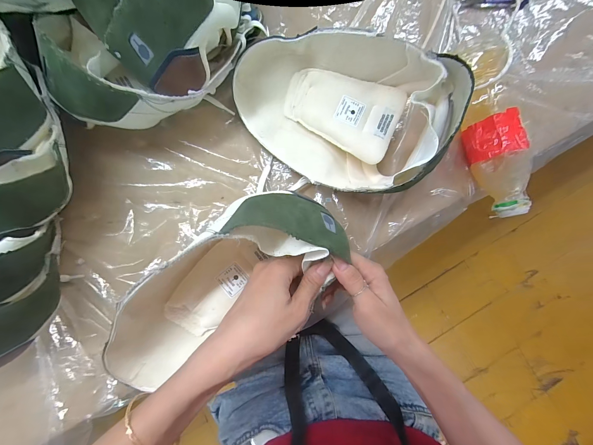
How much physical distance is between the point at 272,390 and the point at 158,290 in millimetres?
248

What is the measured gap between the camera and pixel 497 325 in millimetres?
1015

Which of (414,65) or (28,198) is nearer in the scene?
(28,198)

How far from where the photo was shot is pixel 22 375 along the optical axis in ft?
0.897

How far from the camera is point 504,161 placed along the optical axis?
28.0 cm

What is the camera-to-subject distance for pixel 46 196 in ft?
0.748

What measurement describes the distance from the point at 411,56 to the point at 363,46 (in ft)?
0.166

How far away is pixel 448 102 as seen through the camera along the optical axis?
275 millimetres

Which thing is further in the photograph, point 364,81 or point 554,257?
point 554,257

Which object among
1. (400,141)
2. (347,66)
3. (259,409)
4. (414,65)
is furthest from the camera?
(259,409)

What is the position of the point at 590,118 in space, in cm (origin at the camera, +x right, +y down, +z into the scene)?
(40.5, -14.3, 35.2)

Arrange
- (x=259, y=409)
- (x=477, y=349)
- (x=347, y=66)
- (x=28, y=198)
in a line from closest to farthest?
(x=28, y=198)
(x=347, y=66)
(x=259, y=409)
(x=477, y=349)

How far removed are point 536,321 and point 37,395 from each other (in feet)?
4.944

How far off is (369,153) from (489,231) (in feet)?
3.577

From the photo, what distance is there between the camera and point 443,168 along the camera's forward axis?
1.073 ft

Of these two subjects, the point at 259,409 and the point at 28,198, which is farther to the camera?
the point at 259,409

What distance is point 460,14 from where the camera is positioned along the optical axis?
1.173 feet

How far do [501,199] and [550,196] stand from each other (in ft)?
3.847

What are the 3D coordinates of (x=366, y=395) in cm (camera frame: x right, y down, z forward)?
(10.5, 25.7, 37.9)

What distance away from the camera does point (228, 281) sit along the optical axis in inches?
10.67

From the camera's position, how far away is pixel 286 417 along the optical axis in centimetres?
35.2

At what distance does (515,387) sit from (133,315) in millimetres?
1367

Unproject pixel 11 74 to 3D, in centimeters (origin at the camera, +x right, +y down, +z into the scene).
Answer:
(-24.2, -12.6, 21.6)
